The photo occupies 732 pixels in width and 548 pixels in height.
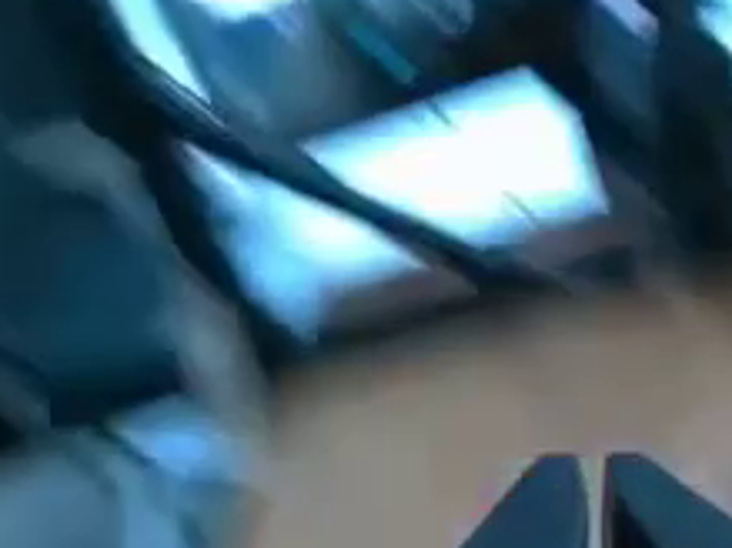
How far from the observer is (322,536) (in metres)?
0.702

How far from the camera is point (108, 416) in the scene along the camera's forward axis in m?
0.965

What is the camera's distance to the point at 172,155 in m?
0.807

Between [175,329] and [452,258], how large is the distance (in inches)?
8.97

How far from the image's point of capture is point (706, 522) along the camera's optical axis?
0.085m

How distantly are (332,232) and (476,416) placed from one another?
19.8 centimetres

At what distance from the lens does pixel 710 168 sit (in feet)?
2.462

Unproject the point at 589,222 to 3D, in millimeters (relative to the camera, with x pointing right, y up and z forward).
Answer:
(181, 41, 858)

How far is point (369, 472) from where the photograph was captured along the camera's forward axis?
2.440 feet

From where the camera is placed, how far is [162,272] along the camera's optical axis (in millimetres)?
846

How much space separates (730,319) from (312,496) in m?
0.312

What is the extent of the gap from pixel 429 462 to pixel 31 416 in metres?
0.391

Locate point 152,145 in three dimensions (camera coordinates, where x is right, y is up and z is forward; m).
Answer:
(-0.149, 0.091, 0.798)

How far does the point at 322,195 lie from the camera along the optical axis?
836mm

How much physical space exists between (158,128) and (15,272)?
9.06 inches

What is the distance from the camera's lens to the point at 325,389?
862 mm

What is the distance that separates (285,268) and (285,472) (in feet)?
0.560

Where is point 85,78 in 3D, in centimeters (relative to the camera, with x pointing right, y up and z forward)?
(-19.1, 13.4, 77.9)
